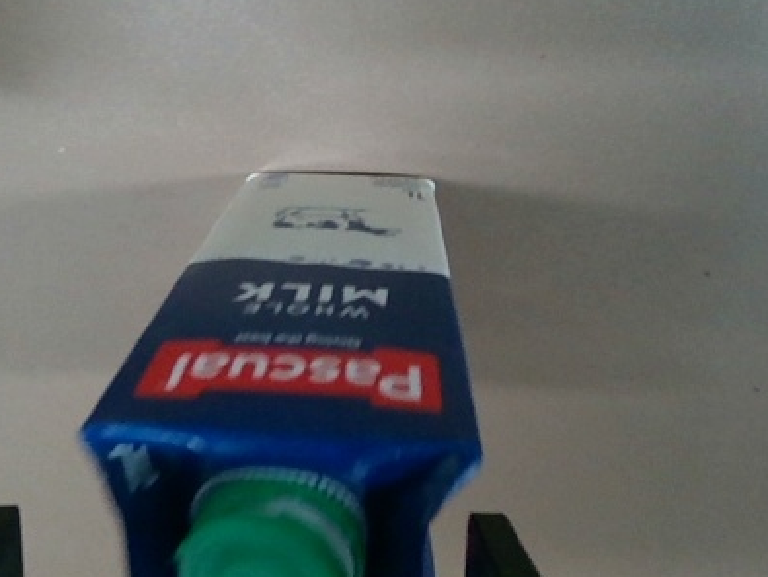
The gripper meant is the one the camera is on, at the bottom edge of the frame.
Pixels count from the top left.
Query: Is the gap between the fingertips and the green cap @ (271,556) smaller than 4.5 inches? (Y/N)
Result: Y
